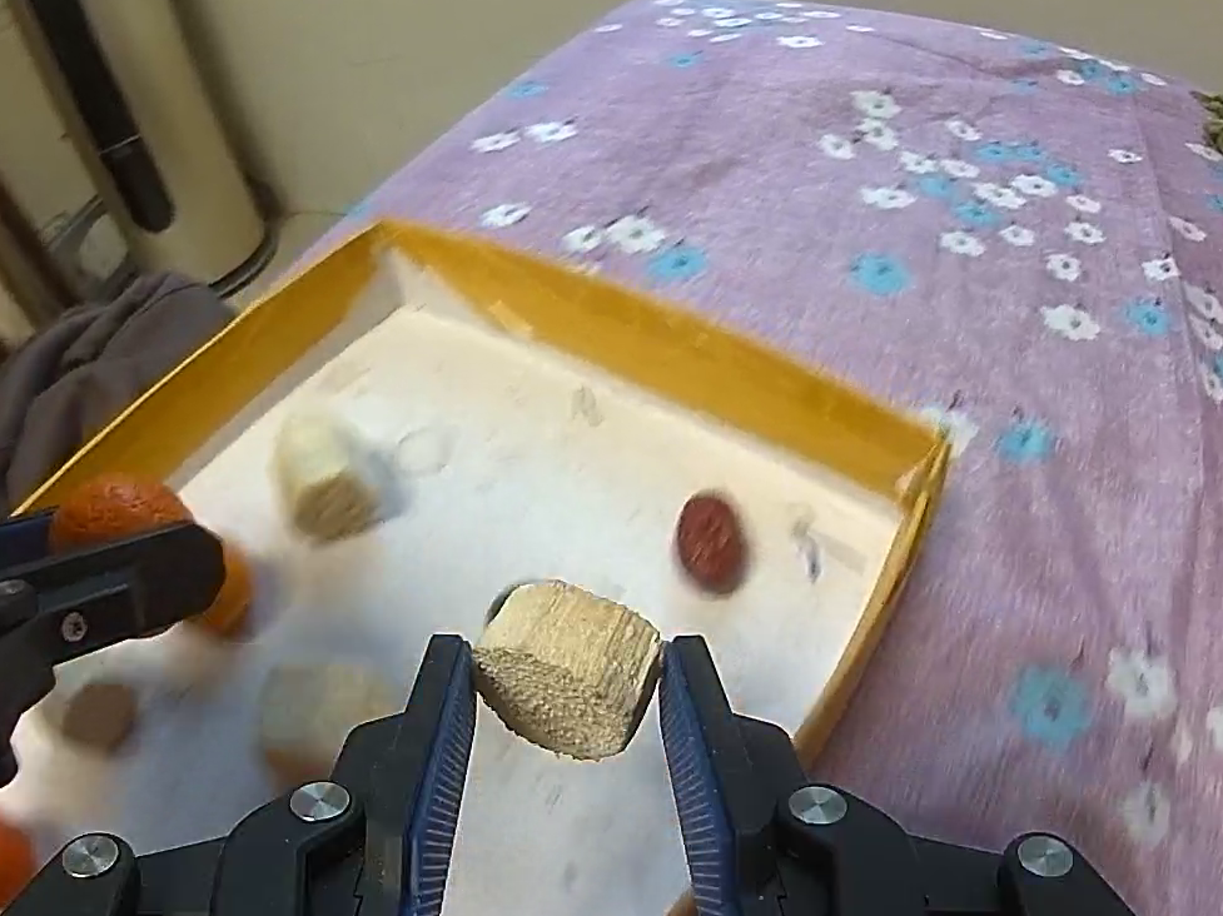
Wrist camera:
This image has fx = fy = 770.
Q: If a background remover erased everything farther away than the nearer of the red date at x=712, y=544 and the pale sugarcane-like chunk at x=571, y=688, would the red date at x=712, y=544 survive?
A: no
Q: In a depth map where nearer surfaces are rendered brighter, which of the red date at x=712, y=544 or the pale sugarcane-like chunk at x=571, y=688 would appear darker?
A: the red date
